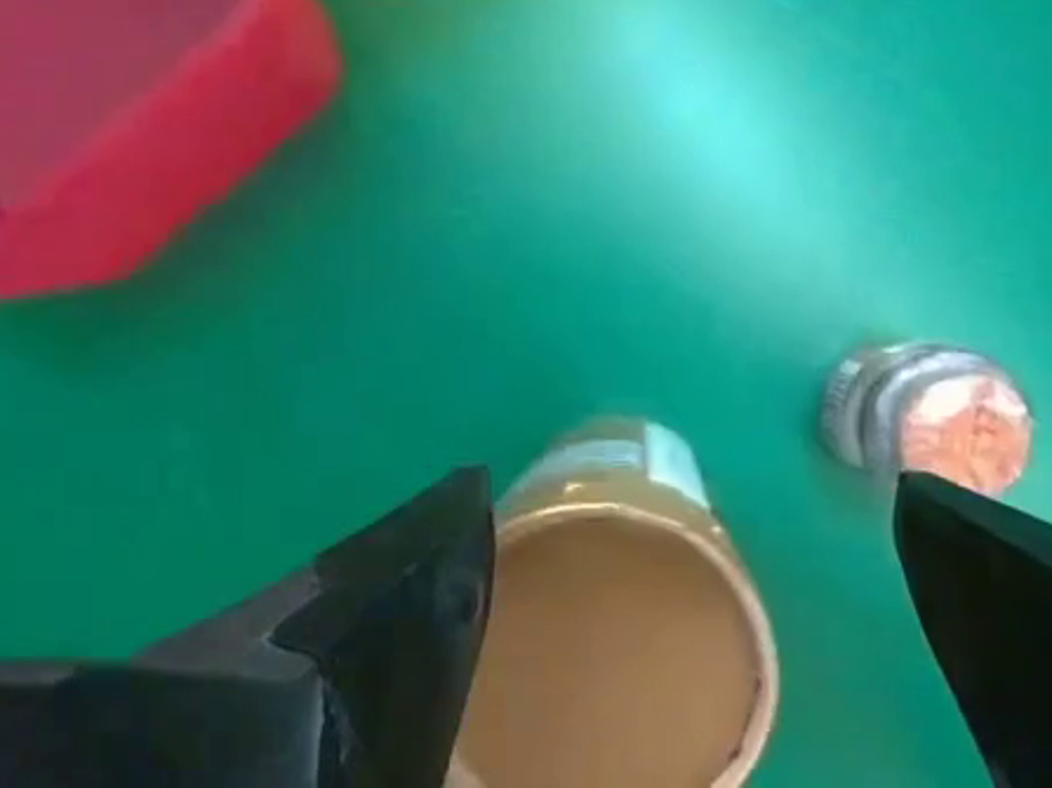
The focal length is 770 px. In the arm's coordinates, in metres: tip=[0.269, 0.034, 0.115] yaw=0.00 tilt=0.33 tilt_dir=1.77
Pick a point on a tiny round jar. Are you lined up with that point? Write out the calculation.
Tiny round jar: pixel (930, 412)
Where the gripper would land: (688, 417)
Gap right in the picture ≈ 0.052 m
Gap up in the picture ≈ 0.007 m
Picture right, in the arm's axes = (cos(yaw), sin(yaw)) = (cos(0.00), sin(0.00)) = (1.000, 0.000)
Picture up, in the arm's axes = (-sin(yaw), cos(yaw)) = (0.000, 1.000)
Move = gap right × picture right + gap up × picture up = 0.052 × (1.000, 0.000) + 0.007 × (0.000, 1.000) = (0.052, 0.007) m
Goal = tip + move = (0.269, 0.034) + (0.052, 0.007) = (0.321, 0.041) m
Distance to move = √(0.052² + 0.007²) = 0.052 m
Lined up (within 0.02 m)? 0.052 ≥ 0.02, so no
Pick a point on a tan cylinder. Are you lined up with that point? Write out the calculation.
Tan cylinder: pixel (617, 624)
Where the gripper would land: (688, 417)
Gap right in the picture ≈ -0.012 m
Gap up in the picture ≈ -0.019 m
Picture right, in the arm's axes = (cos(yaw), sin(yaw)) = (cos(0.00), sin(0.00)) = (1.000, 0.000)
Picture up, in the arm's axes = (-sin(yaw), cos(yaw)) = (0.000, 1.000)
Move = gap right × picture right + gap up × picture up = -0.012 × (1.000, 0.000) + (-0.019) × (0.000, 1.000) = (-0.012, -0.019) m
Goal = tip + move = (0.269, 0.034) + (-0.012, -0.019) = (0.257, 0.015) m
Distance to move = √((-0.012)² + (-0.019)²) = 0.022 m
Lined up (within 0.02 m)? 0.022 ≥ 0.02, so no
